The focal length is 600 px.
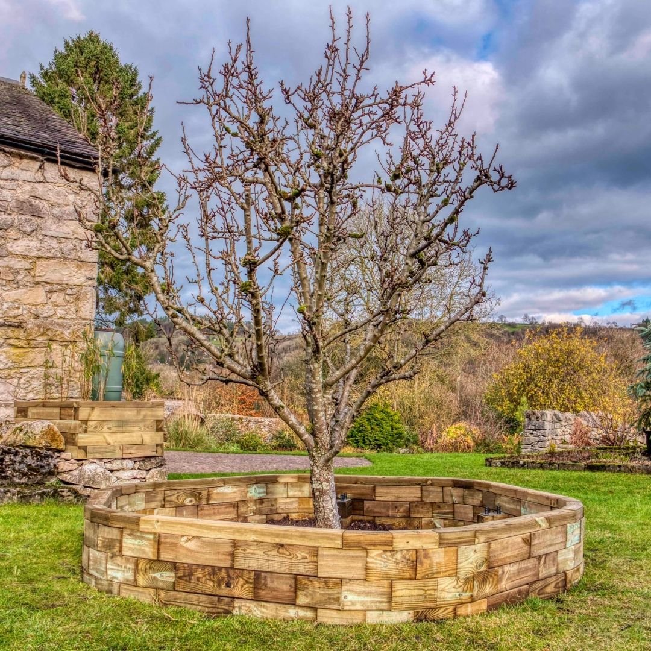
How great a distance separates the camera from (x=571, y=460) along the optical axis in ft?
37.7

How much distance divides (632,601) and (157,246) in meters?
3.76

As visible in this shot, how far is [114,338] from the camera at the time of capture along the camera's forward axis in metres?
7.65

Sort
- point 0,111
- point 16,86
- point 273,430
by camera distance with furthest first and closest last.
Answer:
1. point 273,430
2. point 16,86
3. point 0,111

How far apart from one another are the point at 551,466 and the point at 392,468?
2893 mm

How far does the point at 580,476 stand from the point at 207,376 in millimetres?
7587

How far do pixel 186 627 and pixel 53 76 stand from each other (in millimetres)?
21113

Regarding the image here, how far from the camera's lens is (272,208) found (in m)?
4.38

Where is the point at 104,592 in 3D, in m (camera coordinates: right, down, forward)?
(-1.32, 1.59, 3.56)

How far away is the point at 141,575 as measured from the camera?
3428 mm

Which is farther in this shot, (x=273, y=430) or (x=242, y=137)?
(x=273, y=430)

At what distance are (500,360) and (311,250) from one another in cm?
2036

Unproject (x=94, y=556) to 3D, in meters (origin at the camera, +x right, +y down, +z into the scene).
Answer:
(-1.42, 1.42, 3.67)

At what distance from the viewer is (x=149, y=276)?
3.96 metres

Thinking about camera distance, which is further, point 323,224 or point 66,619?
point 323,224

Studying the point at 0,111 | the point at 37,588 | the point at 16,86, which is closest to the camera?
the point at 37,588

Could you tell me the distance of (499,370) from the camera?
22.0m

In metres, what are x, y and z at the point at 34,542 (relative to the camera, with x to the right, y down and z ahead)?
(-2.31, 1.72, 4.74)

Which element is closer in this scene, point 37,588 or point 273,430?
point 37,588

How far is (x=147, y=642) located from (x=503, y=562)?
6.40ft

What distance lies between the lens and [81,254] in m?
8.12

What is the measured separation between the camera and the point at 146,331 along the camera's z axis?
19.7 metres

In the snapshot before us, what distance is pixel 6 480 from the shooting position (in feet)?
21.0
